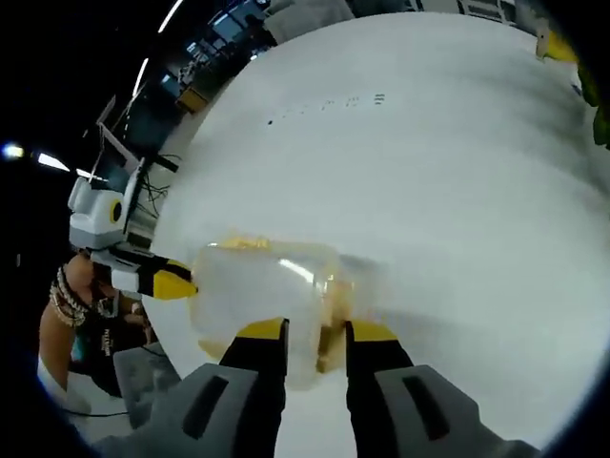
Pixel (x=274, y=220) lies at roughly 25.9 cm from the camera.
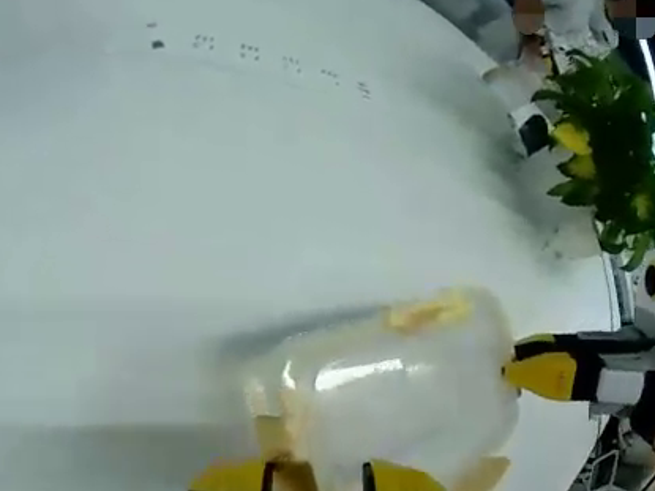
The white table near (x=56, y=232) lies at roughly 13.8 cm from the camera.
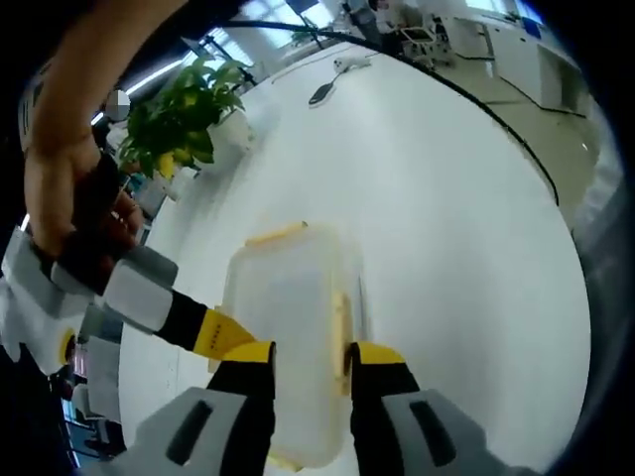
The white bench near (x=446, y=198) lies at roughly 17.8 cm from the camera.
